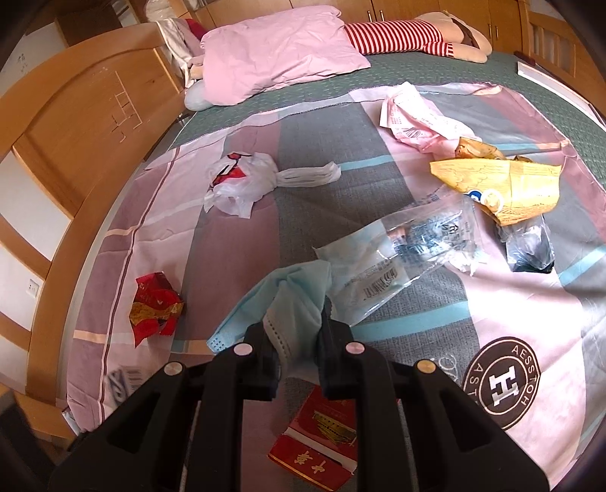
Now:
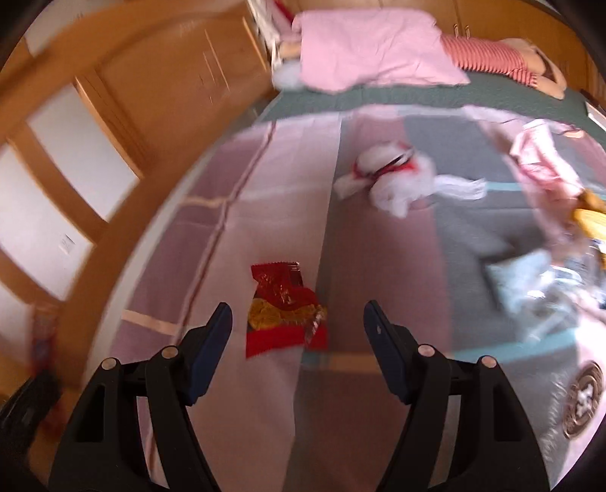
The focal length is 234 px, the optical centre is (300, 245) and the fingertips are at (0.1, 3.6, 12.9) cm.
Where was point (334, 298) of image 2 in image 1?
[191, 296]
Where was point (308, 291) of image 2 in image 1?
[172, 293]
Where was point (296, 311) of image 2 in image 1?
[166, 309]
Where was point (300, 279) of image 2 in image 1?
[168, 284]
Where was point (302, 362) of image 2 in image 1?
[172, 349]
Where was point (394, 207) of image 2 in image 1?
[239, 210]
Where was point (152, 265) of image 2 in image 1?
[88, 292]
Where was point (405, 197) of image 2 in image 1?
[246, 199]
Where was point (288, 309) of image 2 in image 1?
[161, 308]
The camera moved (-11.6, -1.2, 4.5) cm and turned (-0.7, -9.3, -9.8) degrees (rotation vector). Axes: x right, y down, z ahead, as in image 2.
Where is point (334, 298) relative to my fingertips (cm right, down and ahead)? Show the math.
Match in image 1: (191, 296)
Lens distortion: too large to triangulate
Estimated depth ≈ 20.1 cm
Right of the camera ≈ 3.0 cm
Down from the camera ≈ 4.7 cm
From the fingertips = (right, down, depth) - fingertips = (3.0, 4.7, 20.1) - (0.1, 3.6, 12.9) = (2.9, 1.1, 7.2) cm
Would the fingertips close on that exact spot? no
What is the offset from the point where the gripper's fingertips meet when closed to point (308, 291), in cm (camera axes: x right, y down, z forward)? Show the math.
Match in image 1: (172, 293)
Lens distortion: too large to triangulate
Estimated depth ≈ 19.4 cm
Right of the camera = (x - centre x) × depth / focal length = (308 - 300) × 19.4 / 234 = 0.7 cm
Down from the camera = (y - centre y) × depth / focal length = (291 - 245) × 19.4 / 234 = 3.8 cm
From the fingertips = (right, down, depth) - fingertips = (0.7, 3.8, 19.4) - (0.1, 3.6, 12.9) = (0.6, 0.2, 6.5) cm
Would the fingertips close on that exact spot? no
